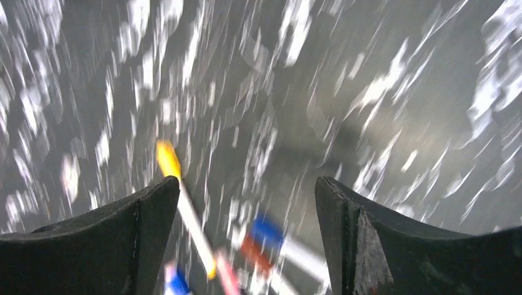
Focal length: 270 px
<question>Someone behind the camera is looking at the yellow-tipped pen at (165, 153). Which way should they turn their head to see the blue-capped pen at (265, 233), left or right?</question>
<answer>right</answer>
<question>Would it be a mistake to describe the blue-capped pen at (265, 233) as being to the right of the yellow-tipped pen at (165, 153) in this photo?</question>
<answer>no</answer>
